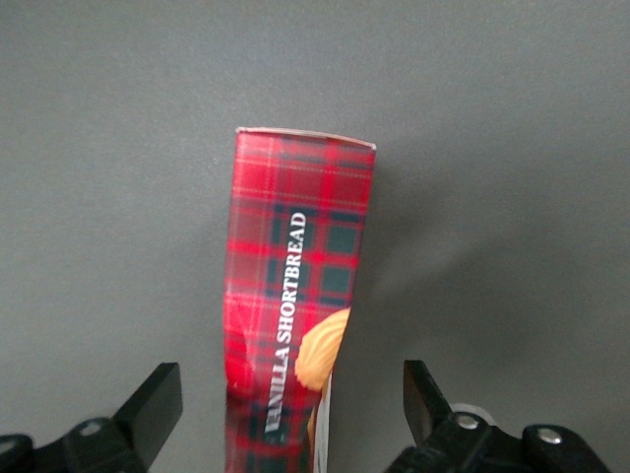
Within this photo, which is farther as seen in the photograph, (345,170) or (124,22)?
(124,22)

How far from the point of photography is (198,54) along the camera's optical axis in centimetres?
19.8

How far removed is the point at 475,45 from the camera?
0.635ft

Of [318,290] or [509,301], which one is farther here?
[509,301]

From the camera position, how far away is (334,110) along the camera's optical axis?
20.1cm

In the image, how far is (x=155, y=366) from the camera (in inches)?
9.00

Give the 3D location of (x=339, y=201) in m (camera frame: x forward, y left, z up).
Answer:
(0.112, -0.006, 0.012)

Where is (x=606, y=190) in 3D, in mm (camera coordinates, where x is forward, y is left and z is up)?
(204, -155, 27)

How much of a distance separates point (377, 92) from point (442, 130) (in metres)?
0.04

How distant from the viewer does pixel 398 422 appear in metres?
0.23

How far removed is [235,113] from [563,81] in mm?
171

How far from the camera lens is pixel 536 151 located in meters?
0.20

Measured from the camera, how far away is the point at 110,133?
0.21 m

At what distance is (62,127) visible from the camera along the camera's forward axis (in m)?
0.21

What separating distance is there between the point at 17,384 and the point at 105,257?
101 mm

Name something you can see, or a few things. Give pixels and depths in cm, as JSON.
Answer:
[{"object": "tartan box", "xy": [296, 286], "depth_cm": 11.5}]

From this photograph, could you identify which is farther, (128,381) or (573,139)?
(128,381)
